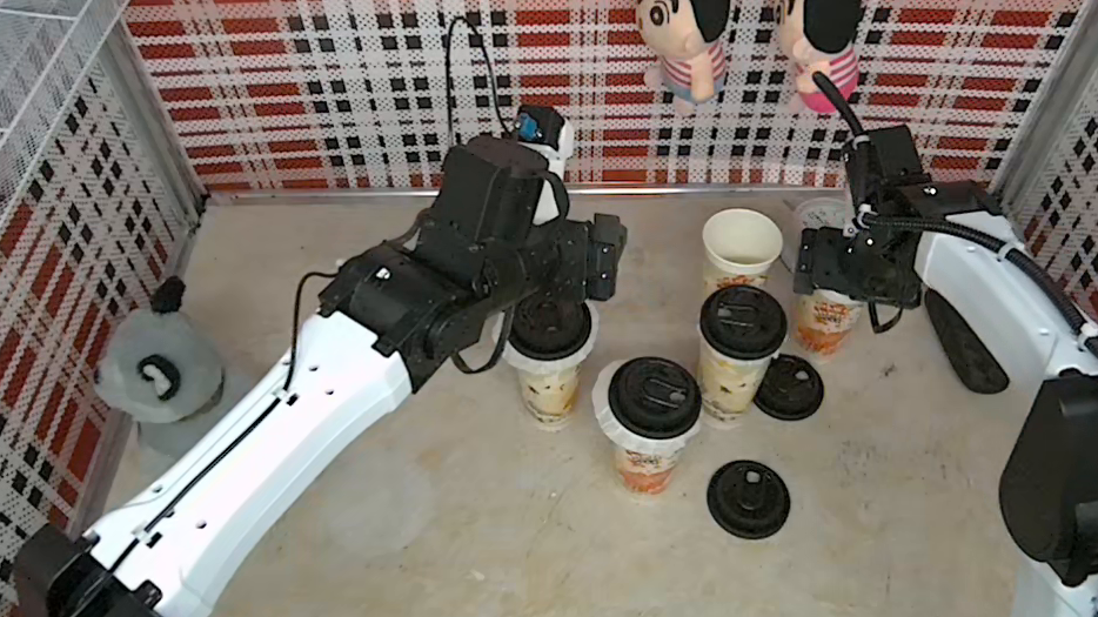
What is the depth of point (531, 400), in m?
0.94
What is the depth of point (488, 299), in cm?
55.2
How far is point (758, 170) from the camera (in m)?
1.28
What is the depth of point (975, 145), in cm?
122.4
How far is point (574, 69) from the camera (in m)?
1.14
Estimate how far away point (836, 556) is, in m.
0.90
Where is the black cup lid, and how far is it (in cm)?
(553, 324), 86.3 cm
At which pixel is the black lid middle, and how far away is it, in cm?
(653, 395), 81.1 cm
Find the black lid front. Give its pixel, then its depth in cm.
(749, 500), 92.6 cm
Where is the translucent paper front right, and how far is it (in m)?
(613, 424), 0.809 m
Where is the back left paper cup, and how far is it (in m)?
(737, 242), 0.977 m
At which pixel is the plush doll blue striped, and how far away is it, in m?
(681, 21), 0.933 m
